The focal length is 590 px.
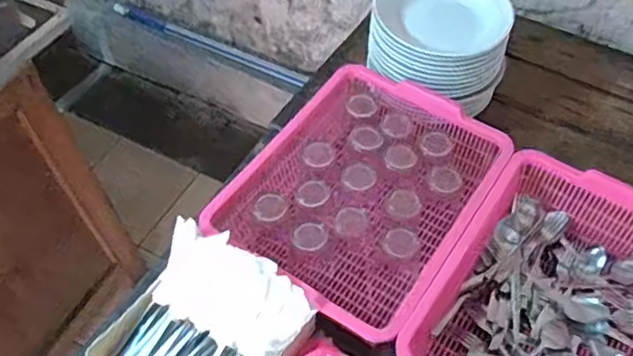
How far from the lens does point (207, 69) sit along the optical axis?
1982 millimetres

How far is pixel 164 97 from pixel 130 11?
0.948 feet

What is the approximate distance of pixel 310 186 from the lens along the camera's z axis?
83.4 centimetres

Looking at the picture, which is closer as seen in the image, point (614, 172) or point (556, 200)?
point (556, 200)

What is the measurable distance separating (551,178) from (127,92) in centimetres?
154.2

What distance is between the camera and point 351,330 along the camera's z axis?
0.714 m

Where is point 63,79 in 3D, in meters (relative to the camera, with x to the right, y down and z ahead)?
(-0.867, -0.337, 2.113)

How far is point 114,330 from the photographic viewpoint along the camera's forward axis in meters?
0.785

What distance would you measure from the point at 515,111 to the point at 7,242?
39.43 inches

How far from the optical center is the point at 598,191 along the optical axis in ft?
2.691

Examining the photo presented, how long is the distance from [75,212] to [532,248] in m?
0.939

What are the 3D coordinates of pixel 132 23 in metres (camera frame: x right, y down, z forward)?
(-0.595, -0.502, 1.992)

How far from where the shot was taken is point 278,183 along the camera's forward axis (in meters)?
0.898

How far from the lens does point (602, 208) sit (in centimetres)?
82.4

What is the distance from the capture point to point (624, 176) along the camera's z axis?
3.176 feet

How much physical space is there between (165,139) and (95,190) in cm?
65.3

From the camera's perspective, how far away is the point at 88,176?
1.355m

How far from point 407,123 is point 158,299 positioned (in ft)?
1.444

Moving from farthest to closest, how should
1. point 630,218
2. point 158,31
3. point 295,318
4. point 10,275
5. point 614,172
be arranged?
point 158,31
point 10,275
point 614,172
point 630,218
point 295,318

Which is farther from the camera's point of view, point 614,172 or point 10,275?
point 10,275

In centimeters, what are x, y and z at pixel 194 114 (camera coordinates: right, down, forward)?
(-40.7, -21.1, 203.1)

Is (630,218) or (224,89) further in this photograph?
(224,89)

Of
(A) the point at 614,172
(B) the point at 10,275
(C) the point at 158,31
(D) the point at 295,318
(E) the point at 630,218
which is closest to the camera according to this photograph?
(D) the point at 295,318
